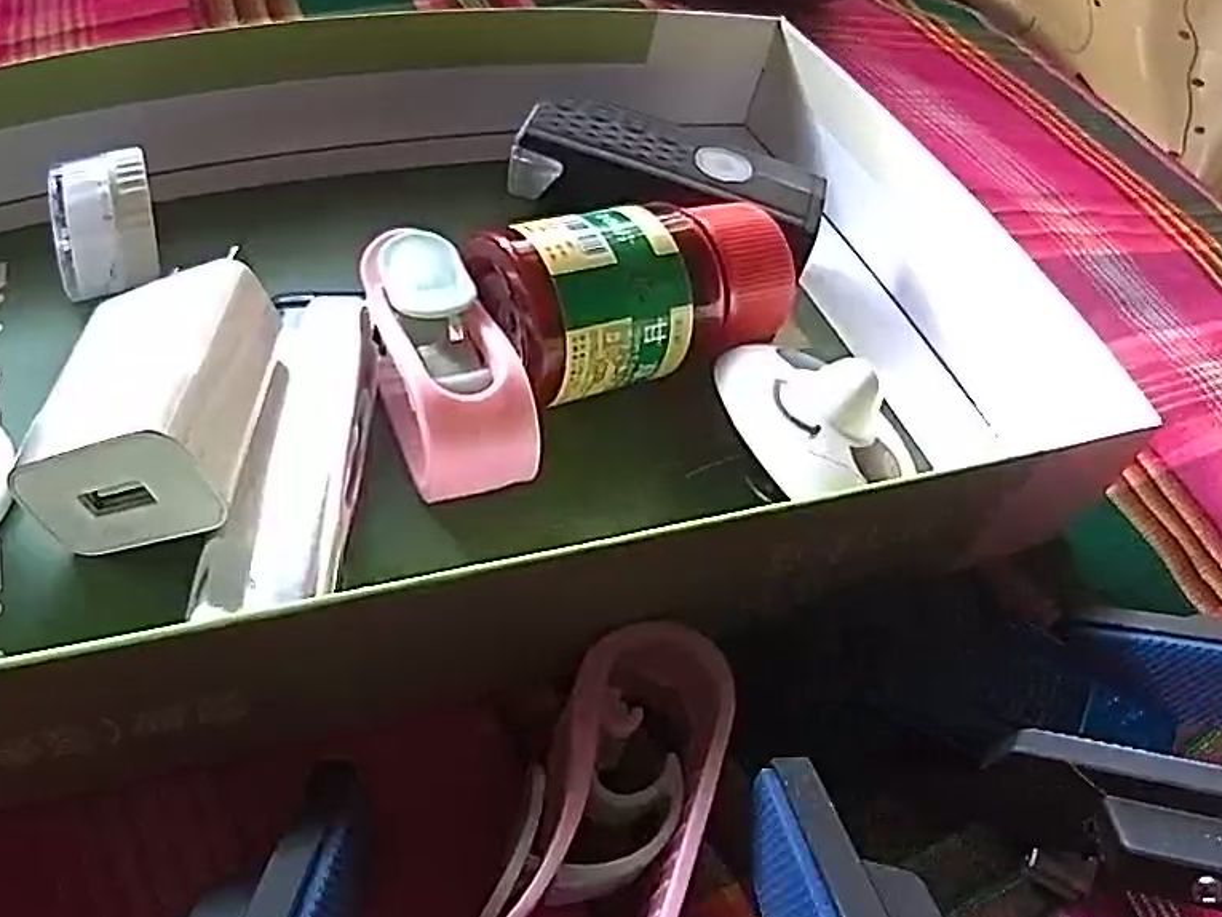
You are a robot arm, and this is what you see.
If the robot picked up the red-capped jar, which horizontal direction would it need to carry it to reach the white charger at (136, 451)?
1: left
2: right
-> 1
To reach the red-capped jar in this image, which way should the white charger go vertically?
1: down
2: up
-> 2
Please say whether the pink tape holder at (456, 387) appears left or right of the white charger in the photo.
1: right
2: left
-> 1
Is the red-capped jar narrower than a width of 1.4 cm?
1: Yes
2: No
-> 2
